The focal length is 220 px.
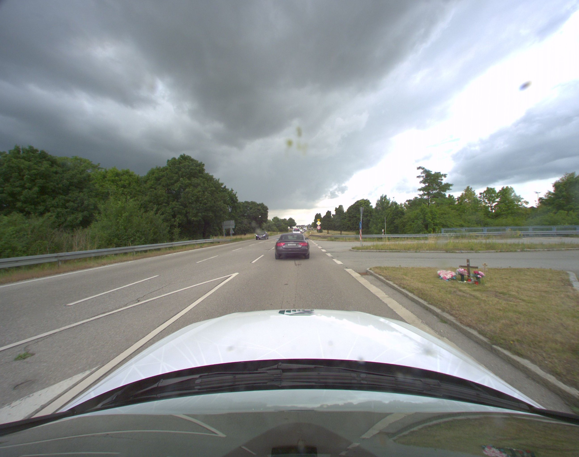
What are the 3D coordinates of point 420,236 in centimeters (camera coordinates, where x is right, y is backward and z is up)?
(1376, -2356, -104)

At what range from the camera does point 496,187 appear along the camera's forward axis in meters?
38.8

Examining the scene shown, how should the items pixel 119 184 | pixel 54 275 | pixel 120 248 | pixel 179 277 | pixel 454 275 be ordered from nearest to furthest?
pixel 454 275, pixel 179 277, pixel 54 275, pixel 120 248, pixel 119 184

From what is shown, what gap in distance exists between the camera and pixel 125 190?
91.0 feet

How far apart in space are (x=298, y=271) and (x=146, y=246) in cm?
1137

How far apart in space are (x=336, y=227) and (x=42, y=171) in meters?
68.6

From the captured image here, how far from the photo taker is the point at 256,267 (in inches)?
352

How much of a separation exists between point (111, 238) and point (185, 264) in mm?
7868

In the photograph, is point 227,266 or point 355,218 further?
point 355,218

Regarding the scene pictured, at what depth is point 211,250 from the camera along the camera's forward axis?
675 inches

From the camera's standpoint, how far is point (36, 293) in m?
5.53

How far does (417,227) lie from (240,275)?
1004 inches

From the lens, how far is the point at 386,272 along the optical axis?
6.92 meters

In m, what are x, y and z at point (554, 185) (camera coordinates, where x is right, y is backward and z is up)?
(39.32, -32.70, 6.14)

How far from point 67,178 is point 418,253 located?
31.5 m

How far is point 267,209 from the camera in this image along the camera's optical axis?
6367cm

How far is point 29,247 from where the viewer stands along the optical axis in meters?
9.66

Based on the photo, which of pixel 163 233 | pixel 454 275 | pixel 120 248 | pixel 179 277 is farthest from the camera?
pixel 163 233

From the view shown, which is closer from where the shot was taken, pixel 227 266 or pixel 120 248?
pixel 227 266

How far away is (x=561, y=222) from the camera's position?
25394 mm

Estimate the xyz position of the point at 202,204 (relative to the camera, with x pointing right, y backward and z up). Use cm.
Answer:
(-1097, -2622, 274)

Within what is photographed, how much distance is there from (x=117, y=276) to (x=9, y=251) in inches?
181

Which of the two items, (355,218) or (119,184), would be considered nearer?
(119,184)
